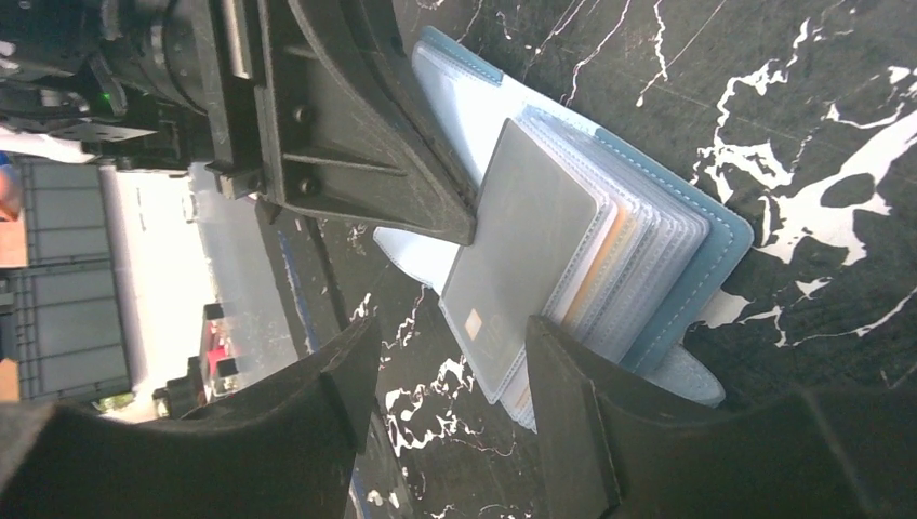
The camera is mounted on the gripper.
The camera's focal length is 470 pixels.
Depth-wise, along the approach, the grey card at (519, 243) lies in front of the fingers by 24 millimeters.
Relative to the end effector, the grey card at (519, 243) falls on the right.
